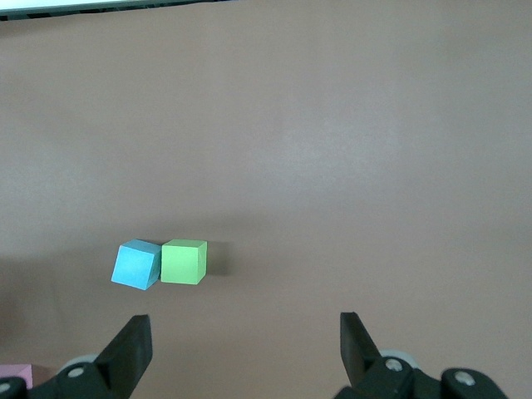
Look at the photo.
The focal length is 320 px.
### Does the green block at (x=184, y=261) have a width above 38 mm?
Yes

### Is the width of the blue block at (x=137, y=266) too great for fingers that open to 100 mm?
No

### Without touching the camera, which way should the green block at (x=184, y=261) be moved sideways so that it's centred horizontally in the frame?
Right

